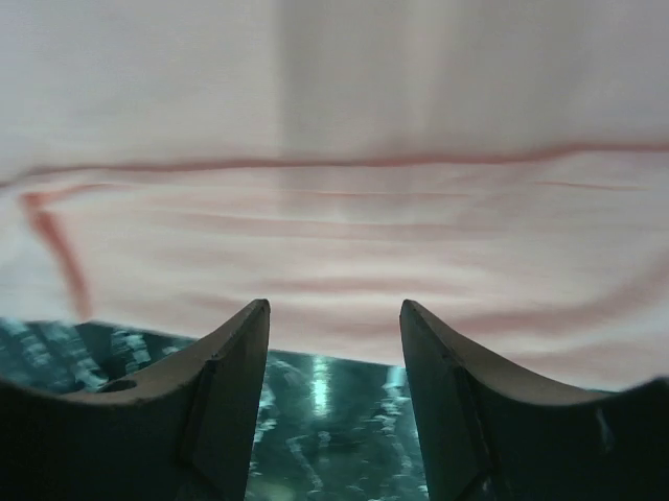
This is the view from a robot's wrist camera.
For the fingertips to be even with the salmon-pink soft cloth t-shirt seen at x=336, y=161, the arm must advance 0.06 metres.
